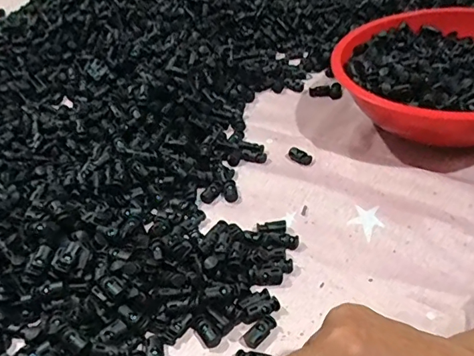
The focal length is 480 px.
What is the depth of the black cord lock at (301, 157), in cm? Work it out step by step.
Edge pixels: (288, 150), (312, 162)
Actual span: about 2.9 cm
Span in the image = sqrt((312 - 288)^2 + (162 - 150)^2) = 27 px
Distance from the camera = focal length * actual span / span in the image = 480 * 2.9 / 27 = 51.6 cm
